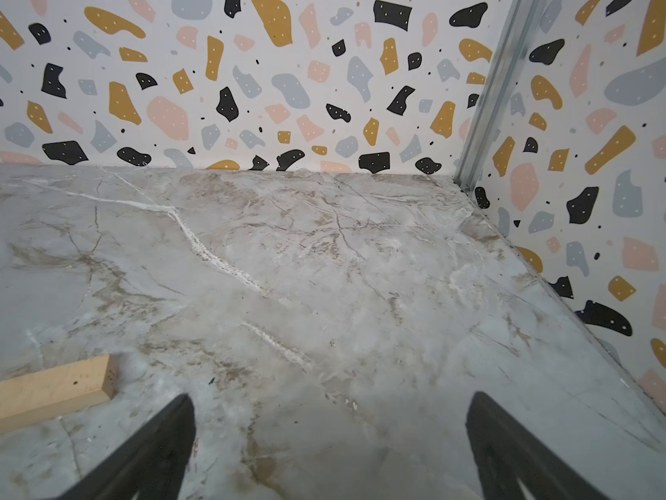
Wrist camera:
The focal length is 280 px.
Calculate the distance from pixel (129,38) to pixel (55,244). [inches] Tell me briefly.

I get 10.8 inches.

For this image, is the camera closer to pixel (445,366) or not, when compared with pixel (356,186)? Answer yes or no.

Yes

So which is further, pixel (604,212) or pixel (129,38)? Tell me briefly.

Pixel (129,38) is further.

